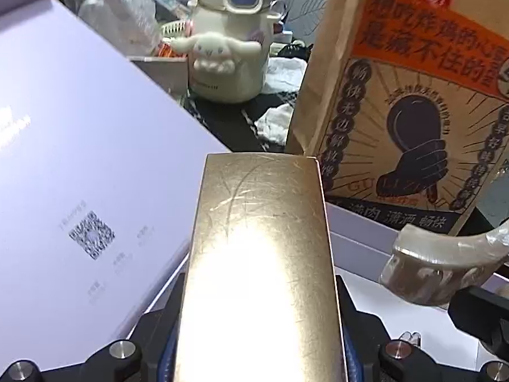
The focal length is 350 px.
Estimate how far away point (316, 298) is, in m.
0.093
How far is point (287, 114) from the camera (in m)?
0.368
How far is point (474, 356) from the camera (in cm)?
20.8
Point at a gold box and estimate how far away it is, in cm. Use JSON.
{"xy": [259, 350], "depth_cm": 8.2}
